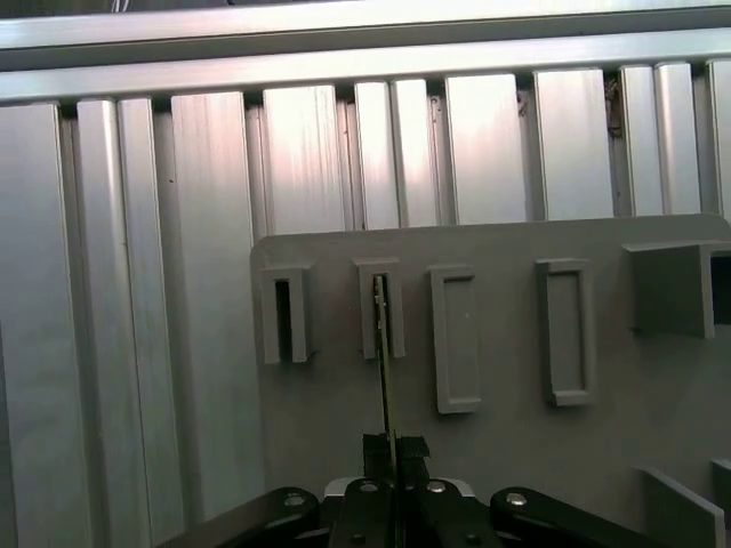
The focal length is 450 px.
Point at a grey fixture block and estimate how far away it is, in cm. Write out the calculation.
Location: (681, 279)
Edges: (679, 243), (679, 333)
Size in pixels = 333 − 243 = 90 px
Physical size ≈ 3.3 cm
Depth = focal length × physical size / size in pixels = 450 × 3.3 / 90 = 16.5 cm
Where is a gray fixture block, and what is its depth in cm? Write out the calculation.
Location: (564, 279)
Edges: (563, 259), (572, 404)
Size in pixels = √((572 − 563)² + (404 − 259)²) = 145 px
Physical size ≈ 5.8 cm
Depth = focal length × physical size / size in pixels = 450 × 5.8 / 145 = 18.0 cm
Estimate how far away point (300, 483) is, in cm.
18.7
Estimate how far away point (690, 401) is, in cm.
19.2
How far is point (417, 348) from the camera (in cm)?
18.7
